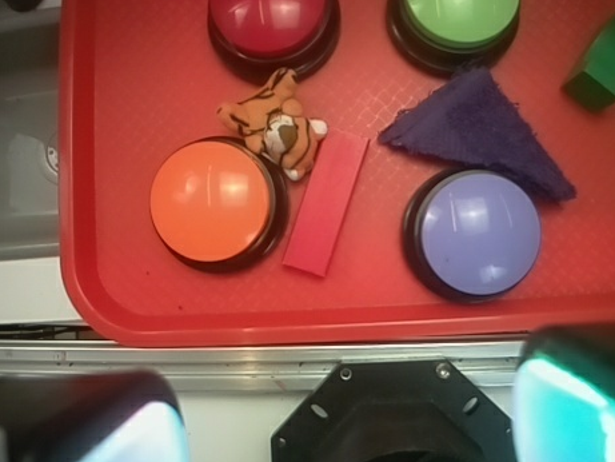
Input: Tell me the distance between the purple cloth @ <480, 130> and the red button @ <271, 3>.
Output: They're about 14.6 cm apart.
Input: Wider than 1 cm? I mean the red block @ <324, 204>.
Output: Yes
Input: From this photo, how wide is the orange button @ <211, 202>?
Output: About 7.0 cm, judging by the image.
Input: Can u tell how long the red block @ <324, 204> is
Output: I make the red block @ <324, 204> about 8.9 cm.
Input: Can you tell how far the red block @ <324, 204> is from the camera?
Output: Close to 27.0 cm.
Input: which is deeper the sink @ <4, 140> or the orange button @ <211, 202>
Output: The farther one is the sink.
